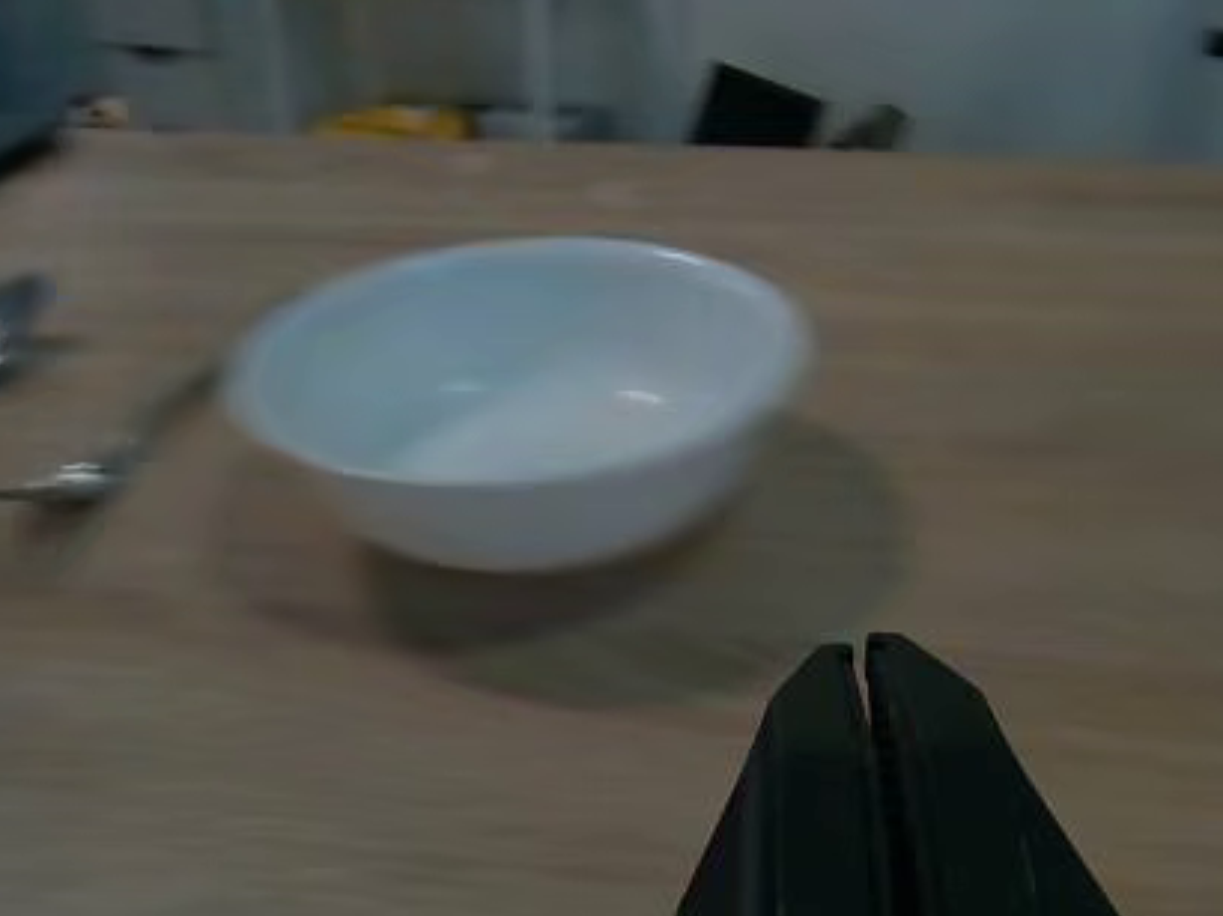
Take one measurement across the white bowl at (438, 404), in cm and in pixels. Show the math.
Real size ≈ 13.7 cm
Opposite edges: (231, 404), (783, 404)
Apparent size = 783 − 231 = 552 px
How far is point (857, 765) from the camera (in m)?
0.083
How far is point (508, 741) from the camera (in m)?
0.272
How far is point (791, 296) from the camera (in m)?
0.476
